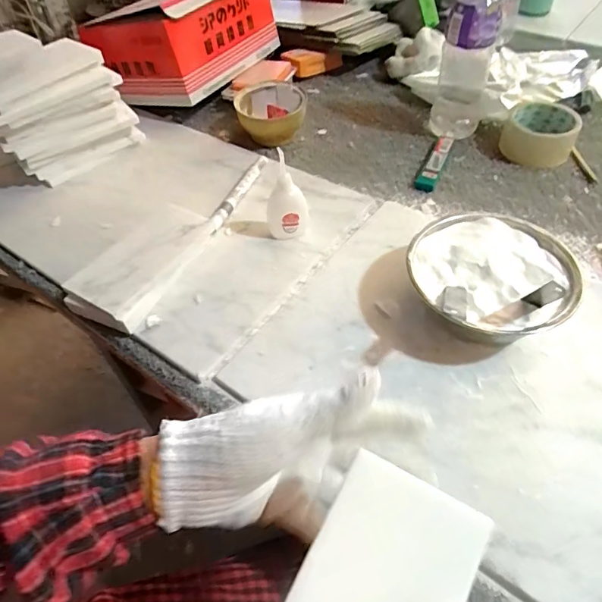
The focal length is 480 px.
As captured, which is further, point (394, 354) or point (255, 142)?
point (255, 142)

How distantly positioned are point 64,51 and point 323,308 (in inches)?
17.98

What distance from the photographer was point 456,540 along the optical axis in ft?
0.762

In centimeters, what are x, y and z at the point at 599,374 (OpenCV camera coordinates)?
(25.5, 6.3, 40.6)

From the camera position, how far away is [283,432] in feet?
0.825

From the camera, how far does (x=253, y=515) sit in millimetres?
285

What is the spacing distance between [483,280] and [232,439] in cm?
28.0

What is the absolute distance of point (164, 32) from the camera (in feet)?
2.082

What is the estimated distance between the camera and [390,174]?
61.5 centimetres

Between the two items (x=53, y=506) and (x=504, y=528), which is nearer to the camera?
(x=53, y=506)

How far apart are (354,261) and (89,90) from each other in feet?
1.287

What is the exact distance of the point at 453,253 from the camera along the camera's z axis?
0.444 m

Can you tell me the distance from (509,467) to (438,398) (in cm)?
7.3

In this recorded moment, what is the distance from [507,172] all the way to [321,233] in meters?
0.270

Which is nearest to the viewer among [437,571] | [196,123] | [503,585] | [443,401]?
[437,571]

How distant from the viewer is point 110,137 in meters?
0.633

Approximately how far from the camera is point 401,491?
0.785 feet

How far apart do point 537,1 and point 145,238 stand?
2.794 ft

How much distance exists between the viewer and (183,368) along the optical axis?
43.7cm

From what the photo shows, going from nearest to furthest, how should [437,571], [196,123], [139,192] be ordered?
1. [437,571]
2. [139,192]
3. [196,123]

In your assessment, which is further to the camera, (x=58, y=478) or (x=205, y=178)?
(x=205, y=178)

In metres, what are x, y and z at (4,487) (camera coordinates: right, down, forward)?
(-0.151, 0.094, 0.241)

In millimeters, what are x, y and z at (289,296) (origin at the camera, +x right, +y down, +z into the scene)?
(-12, -5, 485)
